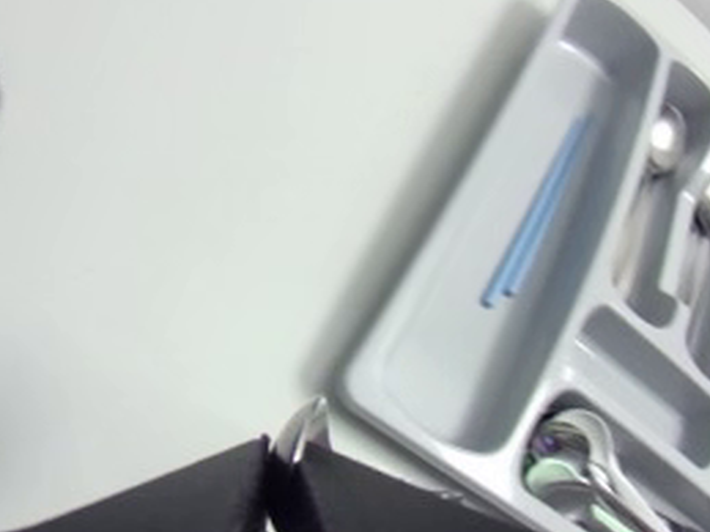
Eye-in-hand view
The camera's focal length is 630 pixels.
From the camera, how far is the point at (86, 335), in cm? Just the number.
27.1

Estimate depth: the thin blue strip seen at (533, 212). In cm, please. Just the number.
37.3

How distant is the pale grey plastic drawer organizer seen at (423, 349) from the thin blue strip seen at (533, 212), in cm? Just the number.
11.8

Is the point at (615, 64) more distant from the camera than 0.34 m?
yes

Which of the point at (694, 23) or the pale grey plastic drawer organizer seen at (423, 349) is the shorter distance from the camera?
pale grey plastic drawer organizer seen at (423, 349)

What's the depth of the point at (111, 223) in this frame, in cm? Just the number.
29.4

